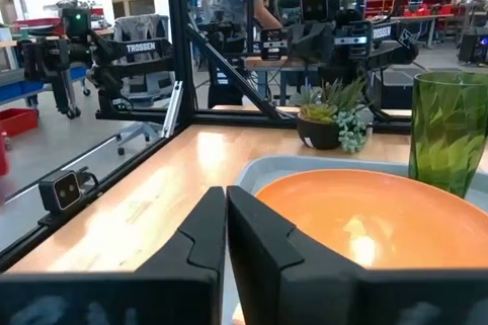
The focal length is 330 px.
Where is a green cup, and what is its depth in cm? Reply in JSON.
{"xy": [457, 96], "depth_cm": 36.3}
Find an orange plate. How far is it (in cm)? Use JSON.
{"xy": [383, 218], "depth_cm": 38.4}
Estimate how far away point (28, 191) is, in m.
2.433
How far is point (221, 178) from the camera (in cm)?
54.0
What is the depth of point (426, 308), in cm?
3.5
